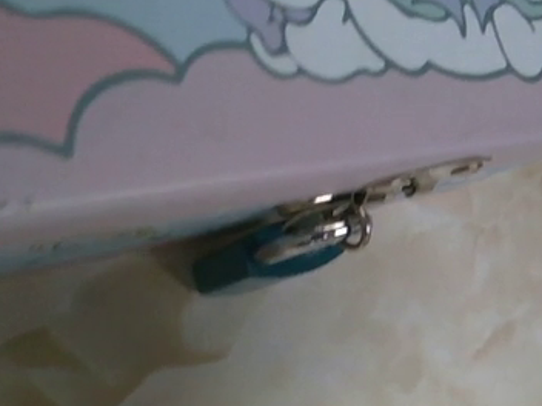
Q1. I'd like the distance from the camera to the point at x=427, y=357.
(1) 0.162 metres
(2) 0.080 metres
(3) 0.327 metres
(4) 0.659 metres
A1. 1

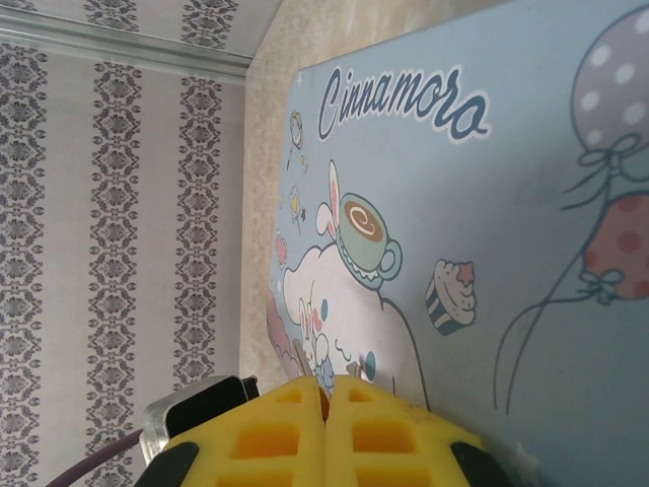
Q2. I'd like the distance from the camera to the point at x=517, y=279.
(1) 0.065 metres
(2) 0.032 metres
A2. 1

